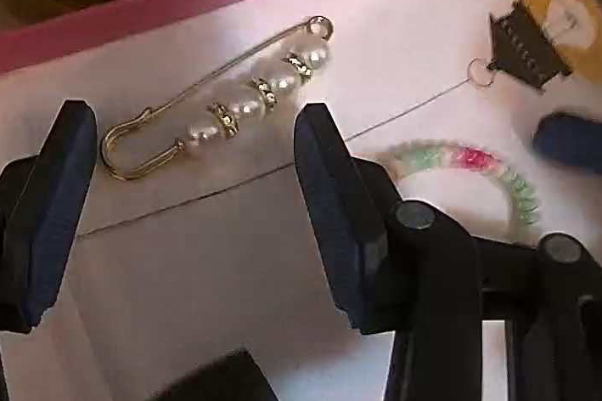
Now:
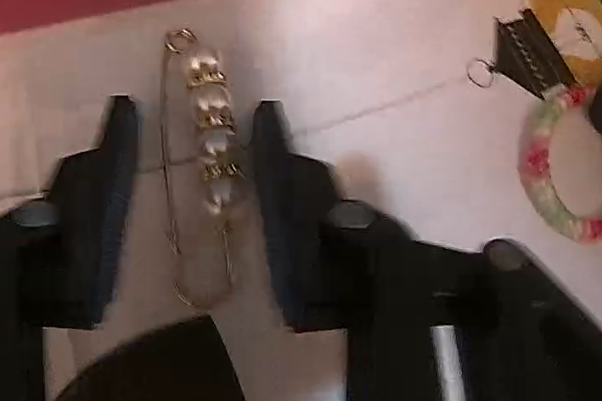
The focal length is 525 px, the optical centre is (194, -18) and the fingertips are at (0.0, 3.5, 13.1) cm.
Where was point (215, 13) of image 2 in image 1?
[210, 35]
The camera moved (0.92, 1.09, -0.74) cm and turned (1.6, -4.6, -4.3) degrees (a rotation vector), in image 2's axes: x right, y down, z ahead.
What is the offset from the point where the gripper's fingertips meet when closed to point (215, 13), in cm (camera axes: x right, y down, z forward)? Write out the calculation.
Same point in image 1: (210, 35)
Lens distortion: small
Without the rotation = (210, 35) rotated by (-1.6, 4.6, 4.3) degrees = (248, 53)
Disparity in y = 53 - 13 = 40 px
Pixels from centre = 53 - (-18) = 71 px
Depth = (focal length * move down - pixels from centre * move ahead) / disparity = (525 * 1.09 - 71 * (-0.74)) / 40 = (572.25 - (-52.54)) / 40 = 624.79 / 40 = 15.6 cm
Right of the camera = (x - centre x) * depth / focal length = (215 - 194) * 15.6 / 525 = 0.6 cm
Down from the camera = (y - centre y) * depth / focal length = (13 - (-18)) * 15.6 / 525 = 0.9 cm
From the fingertips = (right, down, depth) - fingertips = (0.6, 0.9, 15.6) - (0.0, 3.5, 13.1) = (0.6, -2.6, 2.5) cm
Would closing now pinch that exact spot? no
